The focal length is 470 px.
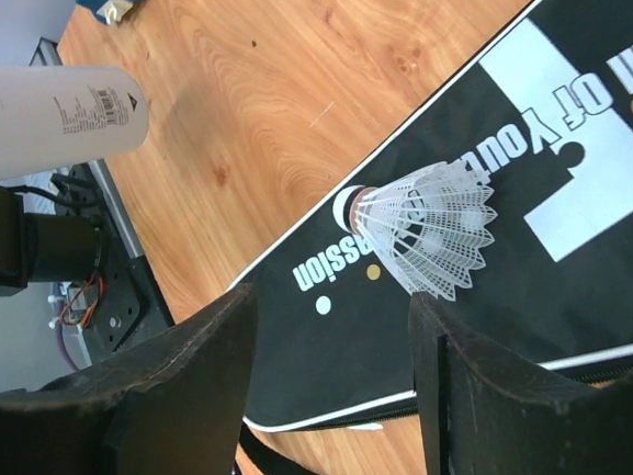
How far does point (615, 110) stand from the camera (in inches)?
7.27

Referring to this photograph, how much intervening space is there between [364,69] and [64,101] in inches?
7.34

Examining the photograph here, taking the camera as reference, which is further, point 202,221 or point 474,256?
point 202,221

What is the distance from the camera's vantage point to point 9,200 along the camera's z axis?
38.8 cm

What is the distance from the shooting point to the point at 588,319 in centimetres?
18.6

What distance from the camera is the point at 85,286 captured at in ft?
1.549

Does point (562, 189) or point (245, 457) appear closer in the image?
point (562, 189)

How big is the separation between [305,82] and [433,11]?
3.82 inches

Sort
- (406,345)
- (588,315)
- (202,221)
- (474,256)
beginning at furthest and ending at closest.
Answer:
(202,221), (406,345), (474,256), (588,315)

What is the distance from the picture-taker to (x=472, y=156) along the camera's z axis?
22.2 cm

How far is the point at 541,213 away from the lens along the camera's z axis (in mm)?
201

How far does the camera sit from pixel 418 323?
0.369ft

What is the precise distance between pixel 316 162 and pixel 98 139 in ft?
0.480

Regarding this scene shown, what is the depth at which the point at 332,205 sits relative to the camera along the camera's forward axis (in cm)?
27.7

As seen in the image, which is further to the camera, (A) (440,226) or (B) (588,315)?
(A) (440,226)

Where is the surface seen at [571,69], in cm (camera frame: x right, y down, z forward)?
(11.1, -7.3, 19.6)

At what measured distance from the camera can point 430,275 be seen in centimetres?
22.6

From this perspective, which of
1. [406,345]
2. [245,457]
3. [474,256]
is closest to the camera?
[474,256]

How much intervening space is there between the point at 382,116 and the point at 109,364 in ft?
0.745

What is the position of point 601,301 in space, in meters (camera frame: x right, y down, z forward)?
(0.117, 0.026, 0.184)

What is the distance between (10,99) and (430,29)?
0.784 ft

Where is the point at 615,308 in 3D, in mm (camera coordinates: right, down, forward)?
(121, 29, 181)

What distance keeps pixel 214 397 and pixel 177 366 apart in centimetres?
1.9
